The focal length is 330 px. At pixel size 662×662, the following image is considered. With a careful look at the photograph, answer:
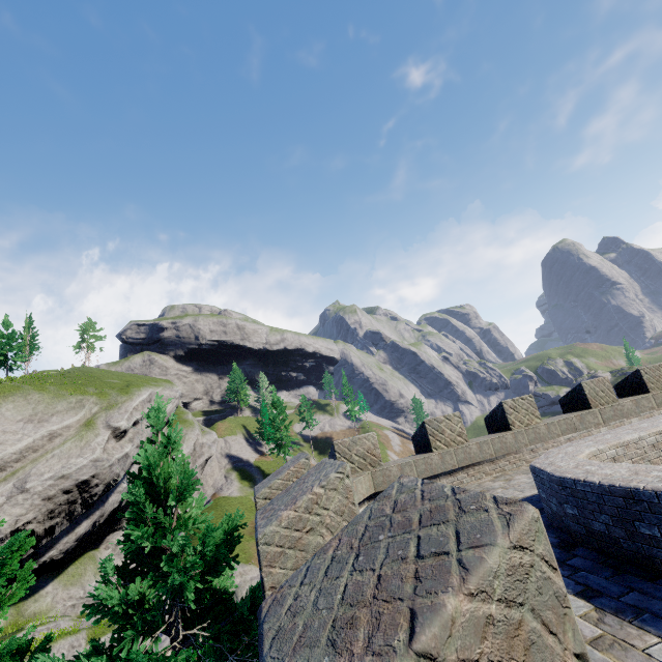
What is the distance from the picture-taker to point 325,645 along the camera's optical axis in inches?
55.5

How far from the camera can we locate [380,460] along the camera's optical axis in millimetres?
9739

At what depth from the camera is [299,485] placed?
4668 millimetres

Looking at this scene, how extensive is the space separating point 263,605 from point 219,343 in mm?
81023

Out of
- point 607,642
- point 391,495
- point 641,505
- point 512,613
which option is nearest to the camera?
point 512,613

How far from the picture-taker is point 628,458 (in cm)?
649

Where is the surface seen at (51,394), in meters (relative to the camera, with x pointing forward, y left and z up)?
(34.53, 29.20, -6.70)

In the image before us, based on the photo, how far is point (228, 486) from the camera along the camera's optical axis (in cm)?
5256

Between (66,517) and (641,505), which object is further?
(66,517)

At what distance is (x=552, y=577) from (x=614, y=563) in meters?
4.73

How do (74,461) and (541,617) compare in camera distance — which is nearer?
(541,617)

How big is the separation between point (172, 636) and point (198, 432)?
1988 inches

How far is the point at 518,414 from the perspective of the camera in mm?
11218

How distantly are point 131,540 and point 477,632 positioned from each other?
8239 mm

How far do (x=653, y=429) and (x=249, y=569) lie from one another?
41.5 meters

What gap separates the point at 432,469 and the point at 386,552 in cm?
879

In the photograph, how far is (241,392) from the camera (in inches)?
2946

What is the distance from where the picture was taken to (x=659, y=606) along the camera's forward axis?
3482 millimetres

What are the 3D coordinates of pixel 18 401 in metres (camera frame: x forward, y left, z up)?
(32.21, 30.48, -6.96)

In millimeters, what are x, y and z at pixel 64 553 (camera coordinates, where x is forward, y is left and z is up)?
(29893, 24078, -20229)

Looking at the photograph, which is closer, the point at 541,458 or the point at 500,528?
the point at 500,528

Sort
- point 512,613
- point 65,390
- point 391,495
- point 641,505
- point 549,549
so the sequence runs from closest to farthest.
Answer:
point 512,613
point 549,549
point 391,495
point 641,505
point 65,390

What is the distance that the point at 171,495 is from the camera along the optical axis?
7.27 metres
